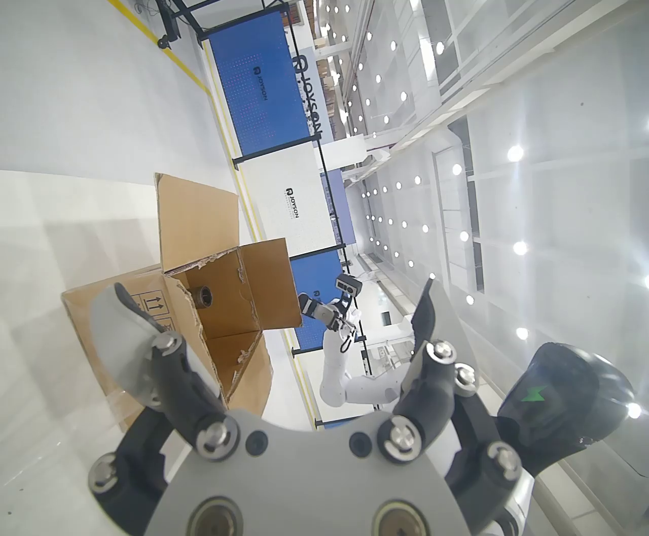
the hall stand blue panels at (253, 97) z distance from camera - 9.5 feet
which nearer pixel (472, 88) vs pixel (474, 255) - Pixel (472, 88)
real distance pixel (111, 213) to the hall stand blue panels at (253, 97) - 10.5 feet
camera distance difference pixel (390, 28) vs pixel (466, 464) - 17.3 feet
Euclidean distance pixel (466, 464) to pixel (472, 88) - 18.3 feet
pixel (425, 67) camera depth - 14.8 feet
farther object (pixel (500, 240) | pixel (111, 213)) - Pixel (500, 240)
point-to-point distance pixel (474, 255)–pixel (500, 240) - 2.5 feet
